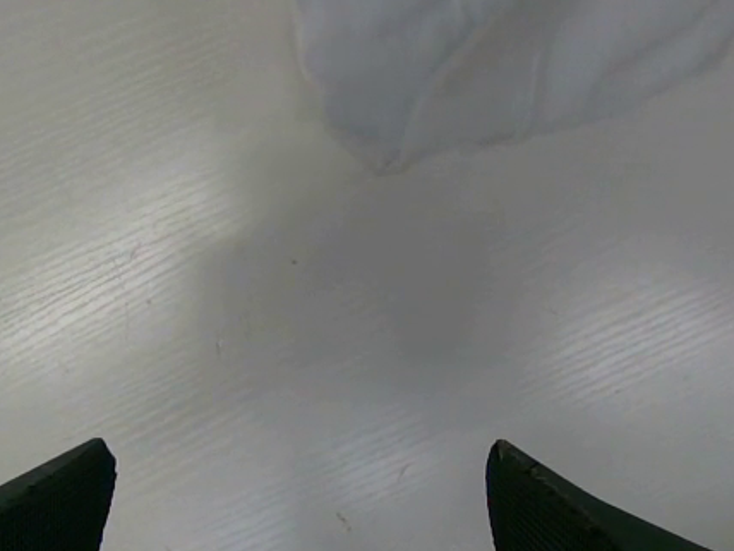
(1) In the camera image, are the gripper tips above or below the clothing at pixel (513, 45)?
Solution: below
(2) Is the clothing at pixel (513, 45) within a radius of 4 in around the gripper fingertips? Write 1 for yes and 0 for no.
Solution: 0
